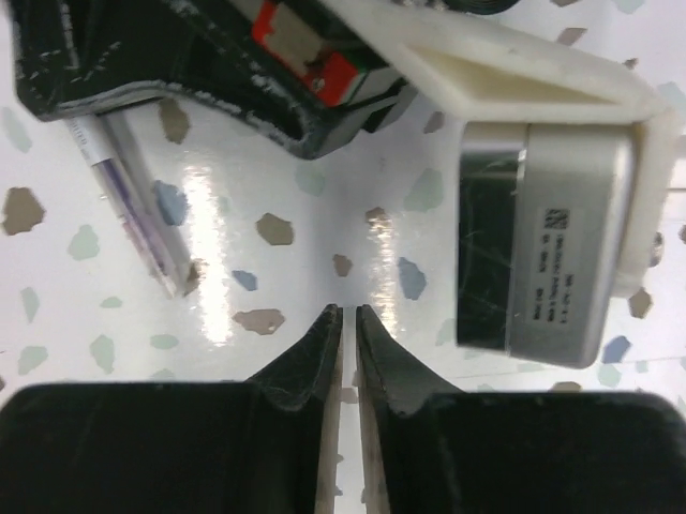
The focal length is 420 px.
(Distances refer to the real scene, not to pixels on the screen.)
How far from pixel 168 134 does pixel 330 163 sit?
0.063 m

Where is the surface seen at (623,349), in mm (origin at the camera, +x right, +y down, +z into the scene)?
(130, 41, 199)

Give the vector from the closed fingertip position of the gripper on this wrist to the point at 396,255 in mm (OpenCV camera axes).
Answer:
(20, -21, 30)

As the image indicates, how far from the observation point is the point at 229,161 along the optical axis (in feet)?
0.542

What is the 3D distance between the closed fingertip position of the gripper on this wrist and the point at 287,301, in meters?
0.040

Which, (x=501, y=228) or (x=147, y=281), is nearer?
(x=501, y=228)

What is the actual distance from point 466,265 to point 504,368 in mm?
138

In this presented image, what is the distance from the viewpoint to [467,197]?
2.79 inches

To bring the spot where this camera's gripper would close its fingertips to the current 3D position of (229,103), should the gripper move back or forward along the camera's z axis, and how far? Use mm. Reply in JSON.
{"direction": "back", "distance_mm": 67}

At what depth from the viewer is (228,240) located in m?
0.172

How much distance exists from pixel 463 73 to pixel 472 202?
0.020 m

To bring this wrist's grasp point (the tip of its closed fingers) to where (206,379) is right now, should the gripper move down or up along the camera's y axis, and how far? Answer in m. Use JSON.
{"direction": "down", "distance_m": 0.033}

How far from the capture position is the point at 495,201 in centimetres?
7.0

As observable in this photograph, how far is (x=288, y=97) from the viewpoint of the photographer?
7.4 centimetres

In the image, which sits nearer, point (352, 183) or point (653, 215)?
point (653, 215)

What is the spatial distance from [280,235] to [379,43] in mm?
116

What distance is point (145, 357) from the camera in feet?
0.589

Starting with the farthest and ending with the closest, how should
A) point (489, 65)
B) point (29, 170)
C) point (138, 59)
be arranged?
point (29, 170), point (138, 59), point (489, 65)

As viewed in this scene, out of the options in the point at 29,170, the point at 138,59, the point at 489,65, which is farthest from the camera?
the point at 29,170

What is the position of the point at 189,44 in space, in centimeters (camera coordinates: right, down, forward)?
(-3.3, -4.4, 8.4)

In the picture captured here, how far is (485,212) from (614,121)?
22mm

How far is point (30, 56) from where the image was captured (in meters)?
0.122

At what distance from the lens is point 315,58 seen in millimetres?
66

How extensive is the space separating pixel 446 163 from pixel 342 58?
0.369ft

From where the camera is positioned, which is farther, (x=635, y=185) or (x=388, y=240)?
(x=388, y=240)

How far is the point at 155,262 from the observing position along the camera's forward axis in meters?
0.161

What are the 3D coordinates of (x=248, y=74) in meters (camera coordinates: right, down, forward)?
(-0.018, -0.034, 0.075)
